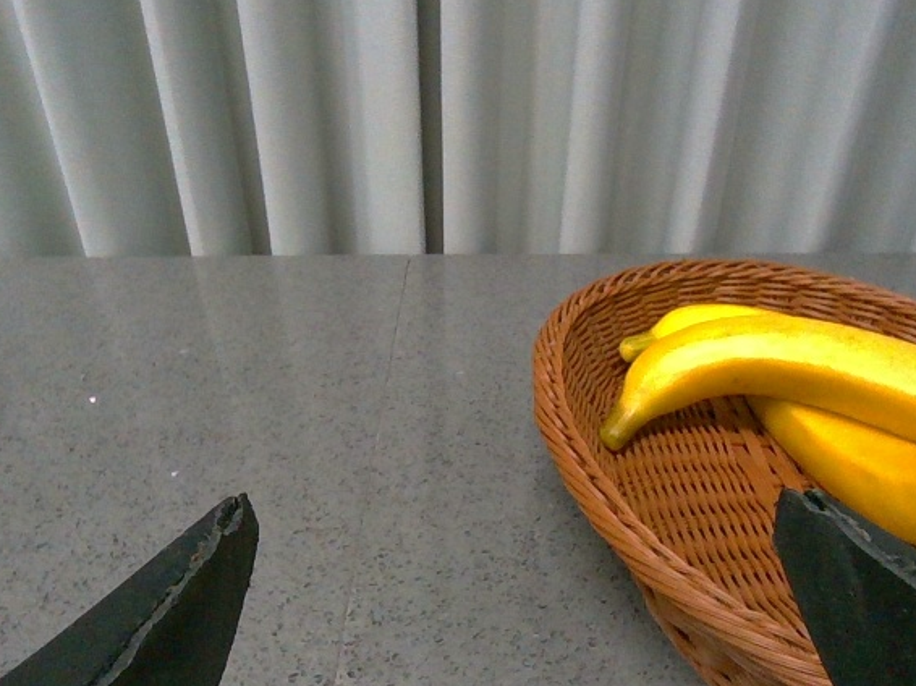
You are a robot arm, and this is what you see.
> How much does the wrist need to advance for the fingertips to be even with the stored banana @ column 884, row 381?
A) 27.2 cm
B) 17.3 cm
B)
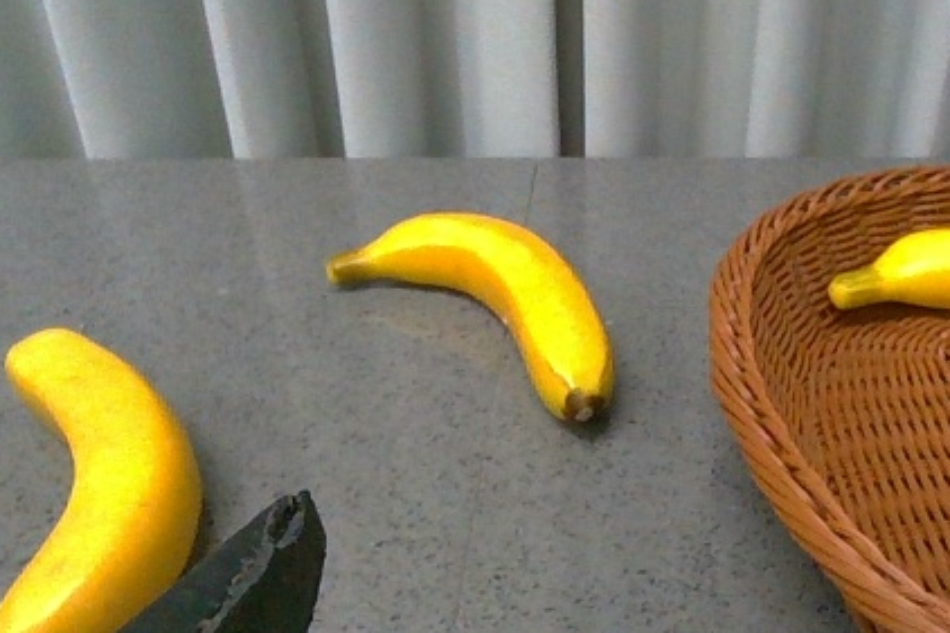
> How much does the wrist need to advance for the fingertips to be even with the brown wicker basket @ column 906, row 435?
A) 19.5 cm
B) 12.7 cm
A)
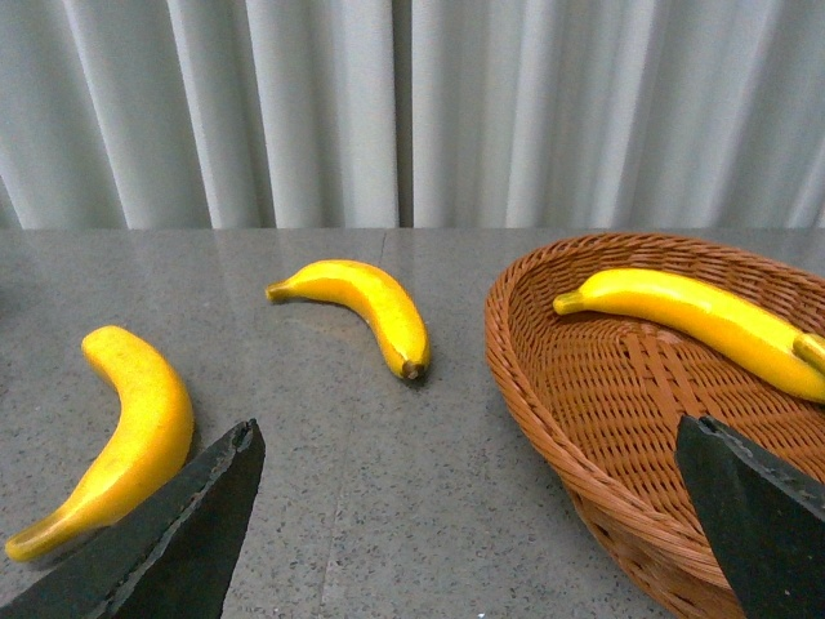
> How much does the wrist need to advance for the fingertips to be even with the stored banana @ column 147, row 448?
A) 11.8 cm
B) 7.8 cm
A)
